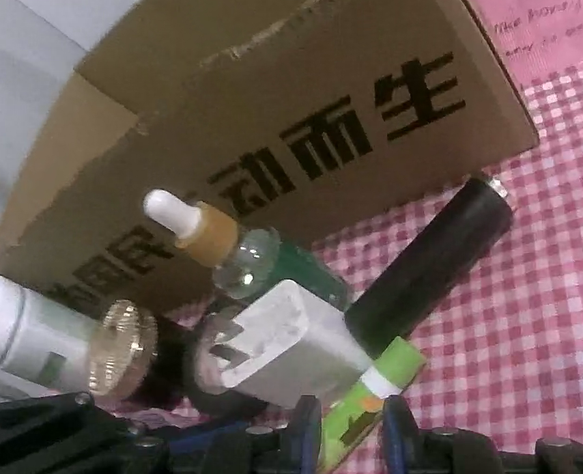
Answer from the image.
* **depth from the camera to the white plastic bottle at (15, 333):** 24.5 centimetres
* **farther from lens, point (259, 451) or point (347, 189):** point (347, 189)
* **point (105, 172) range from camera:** 19.8 centimetres
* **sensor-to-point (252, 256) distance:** 18.0 centimetres
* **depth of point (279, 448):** 9.2 centimetres
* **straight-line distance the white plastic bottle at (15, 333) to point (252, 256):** 15.9 centimetres
